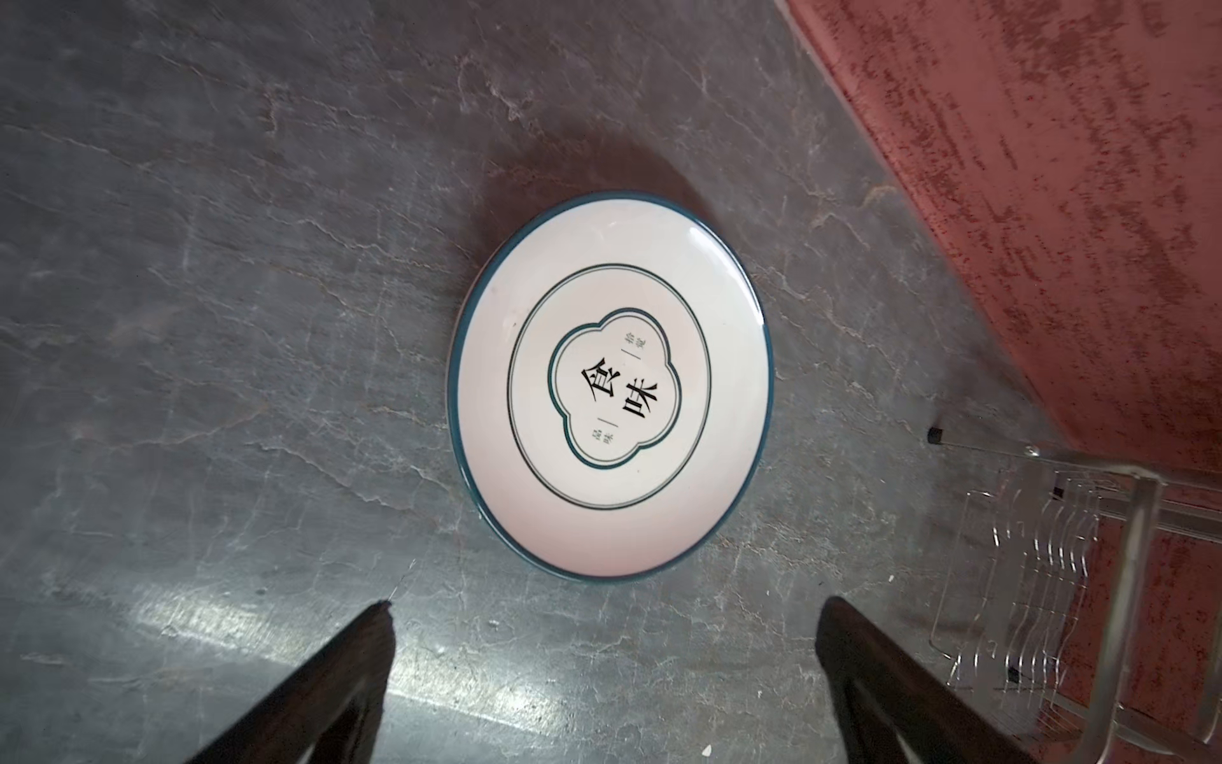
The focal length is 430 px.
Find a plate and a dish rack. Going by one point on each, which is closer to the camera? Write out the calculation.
Plate: pixel (608, 386), depth ~ 25.7 cm
Dish rack: pixel (1028, 526), depth ~ 55.5 cm
Compare the depths: 25.7 < 55.5
Closer: plate
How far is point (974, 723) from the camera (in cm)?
6.2
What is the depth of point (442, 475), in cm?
23.7
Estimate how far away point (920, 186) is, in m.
0.404
